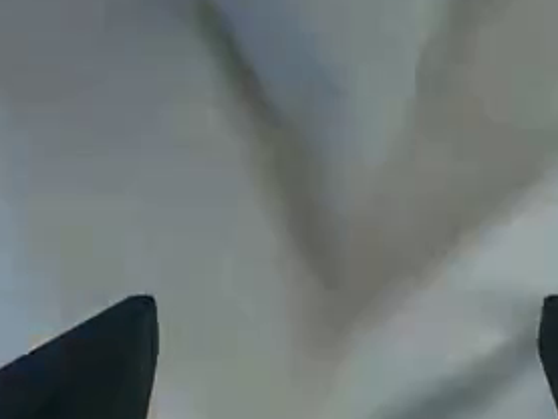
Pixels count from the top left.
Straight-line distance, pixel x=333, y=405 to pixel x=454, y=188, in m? 0.096 metres
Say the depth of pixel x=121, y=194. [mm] 237 millimetres
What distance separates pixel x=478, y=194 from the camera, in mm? 258 millimetres
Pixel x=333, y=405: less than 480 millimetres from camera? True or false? true
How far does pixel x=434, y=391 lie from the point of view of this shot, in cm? 24.9 centimetres
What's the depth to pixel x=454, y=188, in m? 0.256 metres
